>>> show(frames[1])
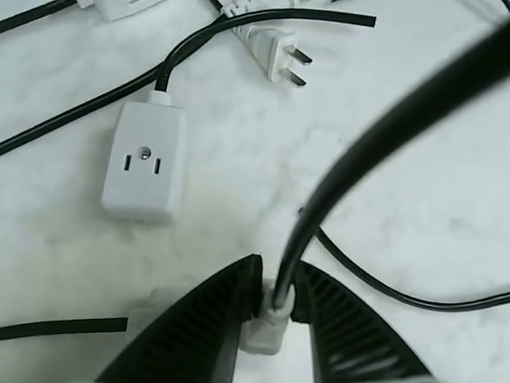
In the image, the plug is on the left.
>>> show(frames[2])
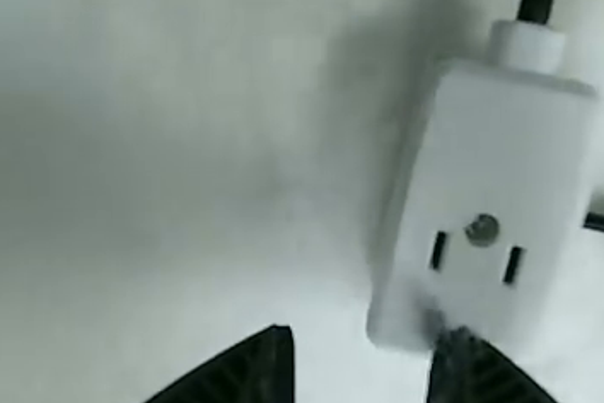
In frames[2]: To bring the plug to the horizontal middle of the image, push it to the left.
